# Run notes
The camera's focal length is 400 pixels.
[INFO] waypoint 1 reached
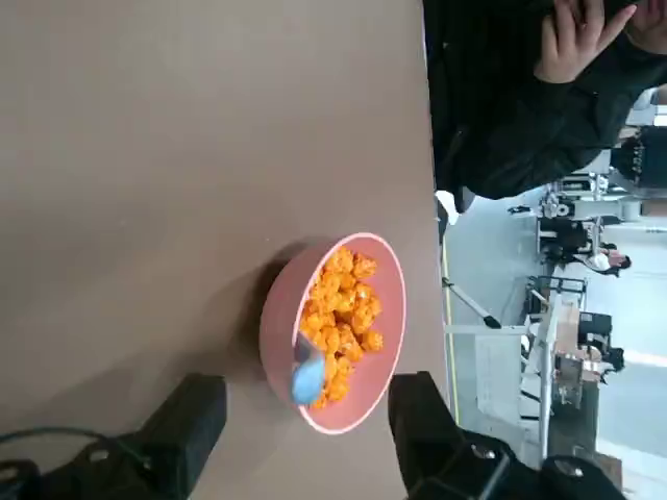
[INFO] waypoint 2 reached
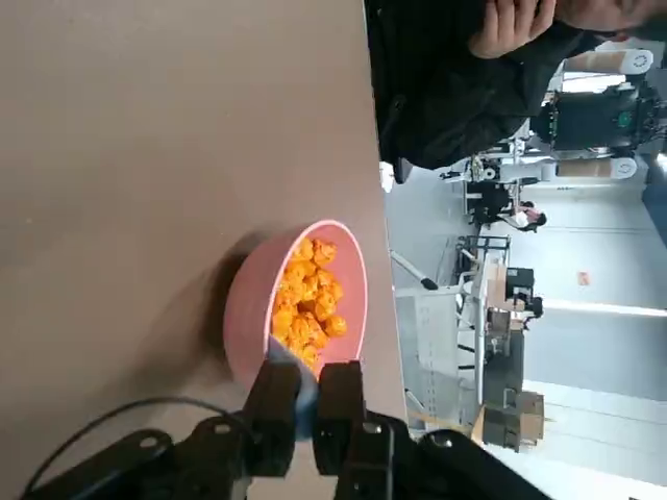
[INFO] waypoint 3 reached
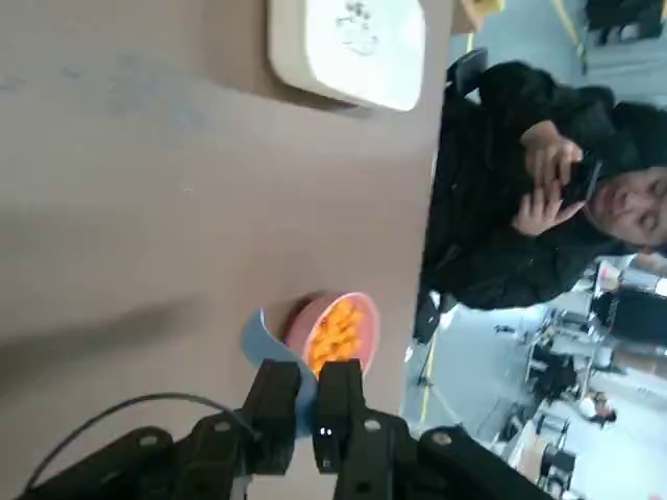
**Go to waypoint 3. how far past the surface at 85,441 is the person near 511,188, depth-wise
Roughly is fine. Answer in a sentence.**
The person near 511,188 is farther by 63 cm.

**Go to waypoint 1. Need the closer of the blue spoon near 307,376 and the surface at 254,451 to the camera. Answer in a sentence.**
That's the blue spoon near 307,376.

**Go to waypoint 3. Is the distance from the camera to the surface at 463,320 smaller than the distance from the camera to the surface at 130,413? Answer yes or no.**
No

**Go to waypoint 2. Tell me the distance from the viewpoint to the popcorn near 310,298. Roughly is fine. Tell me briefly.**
Depth: 29 cm.

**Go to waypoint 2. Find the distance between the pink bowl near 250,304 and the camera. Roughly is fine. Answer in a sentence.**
Its depth is about 22 cm.

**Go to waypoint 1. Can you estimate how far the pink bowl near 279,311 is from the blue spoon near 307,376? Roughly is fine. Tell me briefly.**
Approximately 8 cm.

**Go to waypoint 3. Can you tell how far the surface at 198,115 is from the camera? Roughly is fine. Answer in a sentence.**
I'd estimate 33 cm.

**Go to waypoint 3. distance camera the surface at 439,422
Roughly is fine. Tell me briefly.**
About 325 cm from the camera.

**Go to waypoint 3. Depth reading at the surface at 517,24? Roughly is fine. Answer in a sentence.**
The surface at 517,24 sits about 323 cm away.

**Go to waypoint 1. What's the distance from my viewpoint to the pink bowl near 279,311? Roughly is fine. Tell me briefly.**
Approximately 24 cm.

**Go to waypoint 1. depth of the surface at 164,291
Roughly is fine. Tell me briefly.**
Looks like 21 cm.

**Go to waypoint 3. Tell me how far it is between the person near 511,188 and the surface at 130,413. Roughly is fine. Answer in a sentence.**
I'd say 88 cm.

